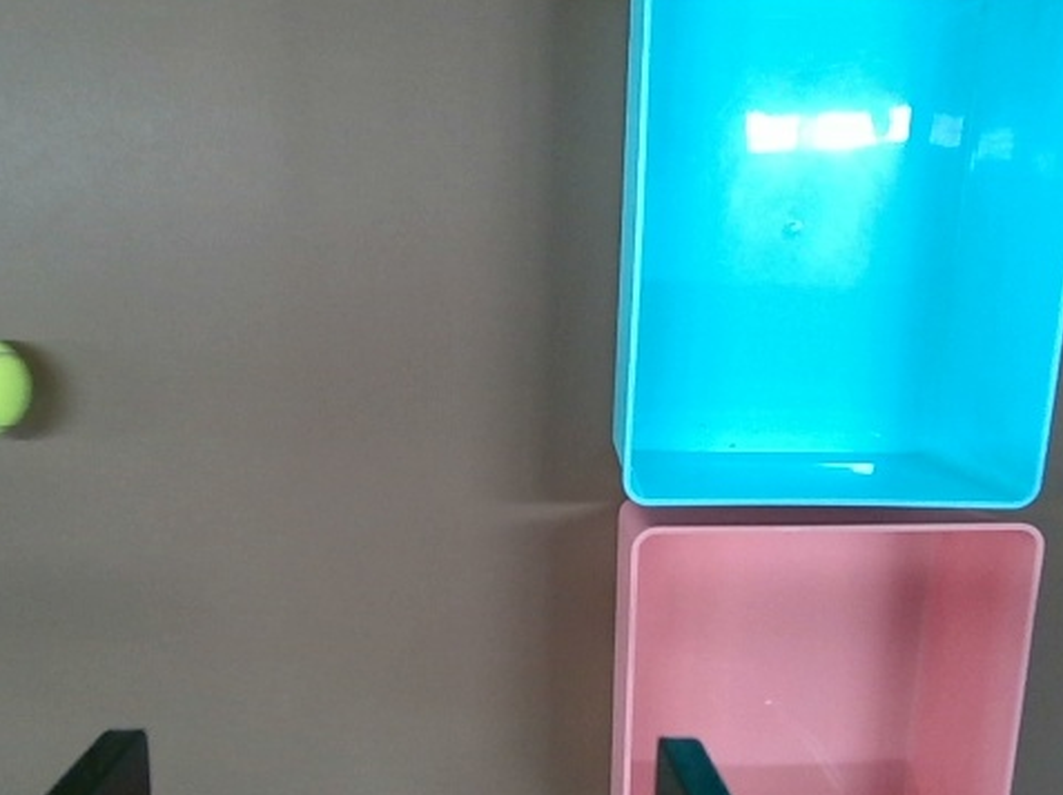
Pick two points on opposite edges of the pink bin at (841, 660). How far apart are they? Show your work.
Actual size ≈ 25.0 cm
Edge pixels: (616, 737), (1014, 749)
Size in the image = sqrt((1014 - 616)^2 + (749 - 737)^2) = 398 px
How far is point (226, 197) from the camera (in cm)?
56.2
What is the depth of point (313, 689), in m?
0.63
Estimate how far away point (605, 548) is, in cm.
60.6
